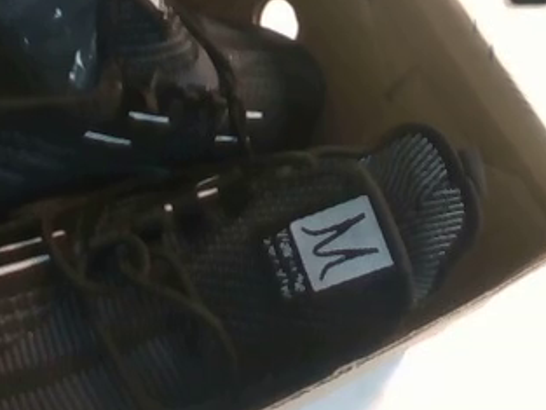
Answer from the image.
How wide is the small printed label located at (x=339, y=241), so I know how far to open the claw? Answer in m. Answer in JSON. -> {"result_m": 0.03}
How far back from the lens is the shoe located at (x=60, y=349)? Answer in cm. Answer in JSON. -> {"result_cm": 32}
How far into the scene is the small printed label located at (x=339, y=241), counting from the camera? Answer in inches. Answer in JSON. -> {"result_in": 13}
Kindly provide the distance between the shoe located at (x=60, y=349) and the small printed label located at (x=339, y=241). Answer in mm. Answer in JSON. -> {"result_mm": 92}
